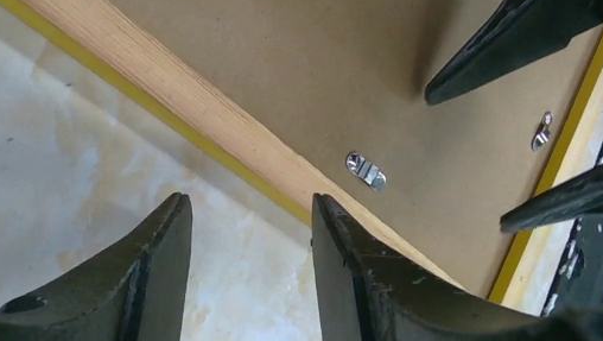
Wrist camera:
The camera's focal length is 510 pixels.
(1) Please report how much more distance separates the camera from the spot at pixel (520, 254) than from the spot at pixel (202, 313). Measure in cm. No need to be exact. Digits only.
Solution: 8
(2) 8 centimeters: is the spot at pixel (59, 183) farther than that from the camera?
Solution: Yep.
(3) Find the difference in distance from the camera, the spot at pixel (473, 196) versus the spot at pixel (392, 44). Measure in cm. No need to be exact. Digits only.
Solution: 4
